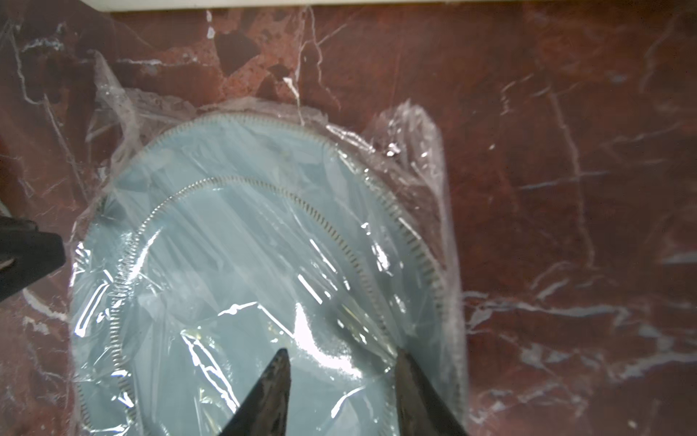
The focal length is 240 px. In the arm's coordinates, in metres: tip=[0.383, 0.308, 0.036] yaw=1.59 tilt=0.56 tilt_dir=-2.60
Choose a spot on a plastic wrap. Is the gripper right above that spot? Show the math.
Plastic wrap: at (265, 233)
Where the gripper would land: (352, 339)
Offset right in the picture: about -0.043 m
Offset up in the picture: about 0.044 m
Picture right, in the arm's axes = (cos(yaw), sin(yaw)) = (cos(1.59), sin(1.59)) = (-0.019, 1.000)
Picture up, in the arm's axes = (-sin(yaw), cos(yaw)) = (-1.000, -0.019)
Move = offset right * picture right + offset up * picture up = -0.043 * (-0.019, 1.000) + 0.044 * (-1.000, -0.019) = (-0.043, -0.044) m
Target = tip + move = (0.383, 0.308) + (-0.043, -0.044) = (0.340, 0.264) m
Length of the move = sqrt((-0.043)^2 + (-0.044)^2) = 0.062 m
Lined up (within 0.02 m)? 0.062 >= 0.02, so no
